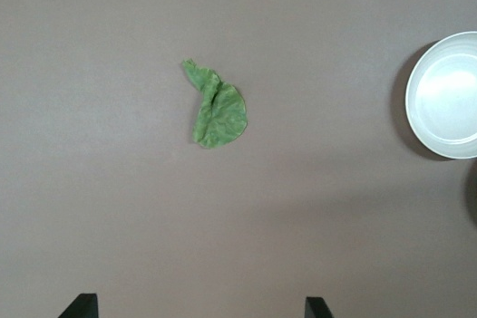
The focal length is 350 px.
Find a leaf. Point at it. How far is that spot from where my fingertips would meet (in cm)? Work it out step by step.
Where the fingertips would meet: pixel (202, 314), depth: about 16.4 cm
Leaf: pixel (222, 119), depth: about 57.6 cm
Forward = object depth - fingertip depth = 57.6 - 16.4 = 41.2 cm
Right of the fingertips: about 0.8 cm
Down from the fingertips: about -16.4 cm
Distance = sqrt(forward^2 + right^2 + down^2) = sqrt(41.2^2 + 0.8^2 + (-16.4)^2) = 44.4 cm
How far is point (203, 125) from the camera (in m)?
0.570
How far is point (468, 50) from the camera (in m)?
0.549
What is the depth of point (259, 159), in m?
0.591
